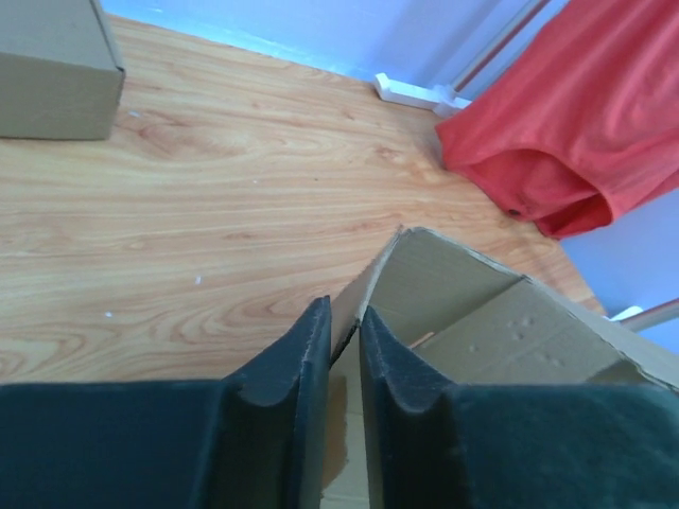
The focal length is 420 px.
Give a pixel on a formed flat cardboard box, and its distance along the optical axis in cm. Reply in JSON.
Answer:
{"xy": [53, 69], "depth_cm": 25.2}

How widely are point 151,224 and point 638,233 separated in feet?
2.541

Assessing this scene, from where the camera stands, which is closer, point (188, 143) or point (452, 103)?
point (188, 143)

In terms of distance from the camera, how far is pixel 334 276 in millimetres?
381

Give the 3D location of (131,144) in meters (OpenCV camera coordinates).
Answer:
(-0.172, -0.091, 0.328)

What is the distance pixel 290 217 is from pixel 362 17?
1.142 ft

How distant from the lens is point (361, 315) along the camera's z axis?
0.424 feet

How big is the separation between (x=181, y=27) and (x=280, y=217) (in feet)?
0.846

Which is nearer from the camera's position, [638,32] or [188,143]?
[188,143]

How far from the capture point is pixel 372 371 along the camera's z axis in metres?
0.086

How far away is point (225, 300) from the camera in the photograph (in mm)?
304

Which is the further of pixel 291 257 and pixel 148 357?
pixel 291 257

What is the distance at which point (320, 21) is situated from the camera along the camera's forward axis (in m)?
0.539

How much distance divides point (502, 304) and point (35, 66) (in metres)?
0.306

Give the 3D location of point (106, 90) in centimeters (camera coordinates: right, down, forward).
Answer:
(-16.4, -11.5, 28.1)

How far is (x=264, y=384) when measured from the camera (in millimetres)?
75

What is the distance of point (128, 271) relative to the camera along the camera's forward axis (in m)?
0.273

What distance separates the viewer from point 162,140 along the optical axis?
1.144ft
